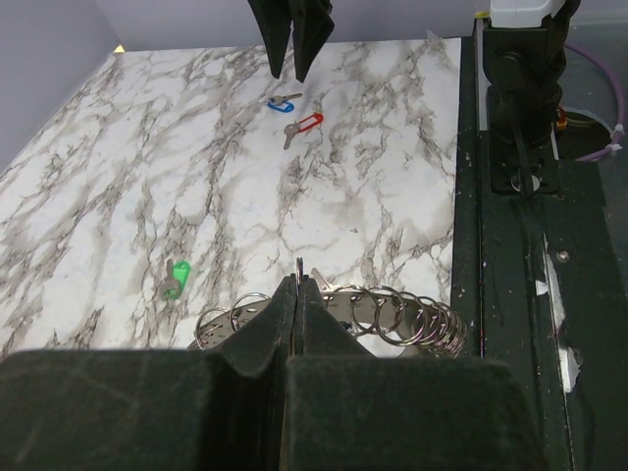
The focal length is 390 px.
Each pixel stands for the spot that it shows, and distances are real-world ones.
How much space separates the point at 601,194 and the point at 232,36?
0.710m

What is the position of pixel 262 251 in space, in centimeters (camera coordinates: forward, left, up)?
(44.6, 6.3, -1.3)

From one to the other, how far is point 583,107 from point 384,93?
0.265 m

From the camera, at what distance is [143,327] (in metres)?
0.414

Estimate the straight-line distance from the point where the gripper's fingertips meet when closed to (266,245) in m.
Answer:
0.306

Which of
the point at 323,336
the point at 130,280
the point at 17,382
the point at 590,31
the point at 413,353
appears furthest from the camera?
the point at 590,31

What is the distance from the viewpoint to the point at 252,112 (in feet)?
1.998

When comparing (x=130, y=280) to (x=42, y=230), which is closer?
(x=130, y=280)

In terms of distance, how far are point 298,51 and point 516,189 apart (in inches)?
11.83

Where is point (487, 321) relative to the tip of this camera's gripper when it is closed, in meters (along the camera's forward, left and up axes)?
(0.210, -0.167, -0.058)

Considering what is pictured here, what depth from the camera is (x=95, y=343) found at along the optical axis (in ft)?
1.359

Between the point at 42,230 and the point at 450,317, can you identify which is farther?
the point at 42,230

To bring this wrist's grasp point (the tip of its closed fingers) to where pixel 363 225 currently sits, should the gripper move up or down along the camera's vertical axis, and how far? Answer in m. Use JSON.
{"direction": "up", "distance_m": 0.036}

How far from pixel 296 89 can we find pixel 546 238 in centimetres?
43.0

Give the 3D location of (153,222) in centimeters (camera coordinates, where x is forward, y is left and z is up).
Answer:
(50.3, 21.4, 2.3)

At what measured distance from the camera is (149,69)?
2.455 ft

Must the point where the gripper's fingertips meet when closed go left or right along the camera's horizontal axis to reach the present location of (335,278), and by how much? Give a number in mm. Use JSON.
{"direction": "right", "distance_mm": 26}

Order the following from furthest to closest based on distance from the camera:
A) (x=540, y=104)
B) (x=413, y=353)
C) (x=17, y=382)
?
(x=540, y=104) > (x=413, y=353) > (x=17, y=382)

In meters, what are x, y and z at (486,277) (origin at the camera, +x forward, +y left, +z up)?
(0.386, -0.171, -0.037)

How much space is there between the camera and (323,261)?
0.426 meters

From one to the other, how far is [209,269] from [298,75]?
262 millimetres

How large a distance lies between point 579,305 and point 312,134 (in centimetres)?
38.4

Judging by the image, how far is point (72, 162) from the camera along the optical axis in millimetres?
611

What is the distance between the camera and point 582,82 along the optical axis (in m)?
0.523

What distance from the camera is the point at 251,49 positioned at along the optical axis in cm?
72.6

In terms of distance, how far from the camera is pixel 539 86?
399 millimetres

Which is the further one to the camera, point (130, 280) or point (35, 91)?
point (35, 91)
